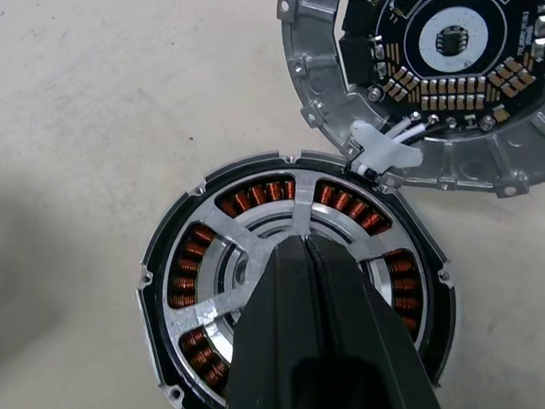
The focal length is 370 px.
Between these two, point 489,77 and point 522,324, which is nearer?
point 489,77

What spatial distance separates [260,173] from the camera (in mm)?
130

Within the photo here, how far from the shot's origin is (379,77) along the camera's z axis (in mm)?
110

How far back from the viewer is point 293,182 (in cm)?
13.1

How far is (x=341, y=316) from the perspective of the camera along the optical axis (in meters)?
0.063

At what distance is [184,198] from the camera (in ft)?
0.404

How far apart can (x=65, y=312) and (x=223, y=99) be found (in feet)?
0.396

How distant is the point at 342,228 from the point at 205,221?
0.150 feet

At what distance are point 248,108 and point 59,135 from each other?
95 millimetres

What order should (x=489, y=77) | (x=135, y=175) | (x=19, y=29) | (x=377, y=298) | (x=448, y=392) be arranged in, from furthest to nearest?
(x=19, y=29)
(x=135, y=175)
(x=448, y=392)
(x=489, y=77)
(x=377, y=298)

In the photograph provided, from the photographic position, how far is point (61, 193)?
0.159 m

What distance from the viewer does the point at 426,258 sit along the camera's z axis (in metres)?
0.114

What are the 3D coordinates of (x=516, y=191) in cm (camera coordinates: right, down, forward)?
(7.1, -0.4, 10.7)

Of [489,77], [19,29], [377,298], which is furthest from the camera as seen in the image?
[19,29]

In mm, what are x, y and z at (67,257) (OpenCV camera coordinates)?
(-82, 21, 143)

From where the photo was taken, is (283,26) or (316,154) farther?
(316,154)

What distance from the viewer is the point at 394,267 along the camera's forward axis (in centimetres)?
11.6

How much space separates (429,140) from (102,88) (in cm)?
16.7

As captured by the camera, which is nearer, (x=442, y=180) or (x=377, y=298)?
(x=377, y=298)

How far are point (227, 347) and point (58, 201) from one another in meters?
0.105

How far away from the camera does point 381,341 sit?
6.0 cm

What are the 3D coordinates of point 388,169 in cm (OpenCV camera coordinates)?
(3.9, -1.2, 12.2)

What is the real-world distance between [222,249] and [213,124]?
8.1 centimetres
